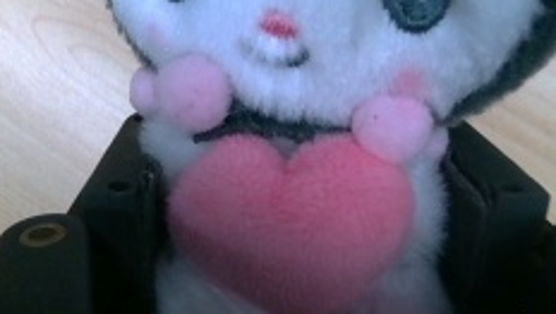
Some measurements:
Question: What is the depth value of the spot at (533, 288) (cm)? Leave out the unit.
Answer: 7.8

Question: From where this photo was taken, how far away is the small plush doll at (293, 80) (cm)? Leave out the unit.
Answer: 7.3

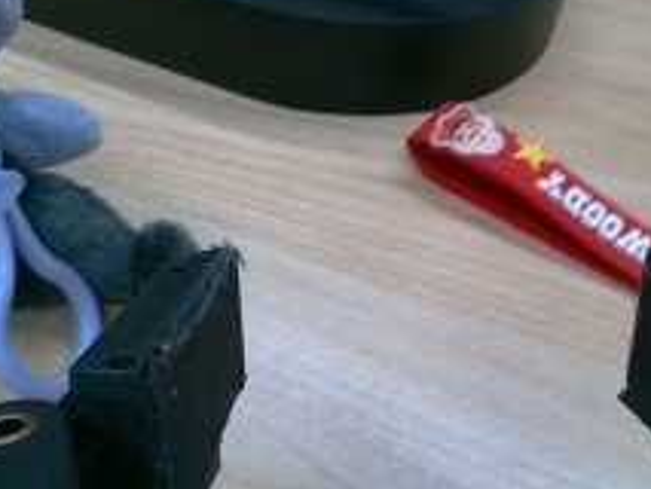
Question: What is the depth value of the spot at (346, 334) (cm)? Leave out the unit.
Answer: 14.4

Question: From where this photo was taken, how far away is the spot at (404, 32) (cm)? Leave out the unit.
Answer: 17.2

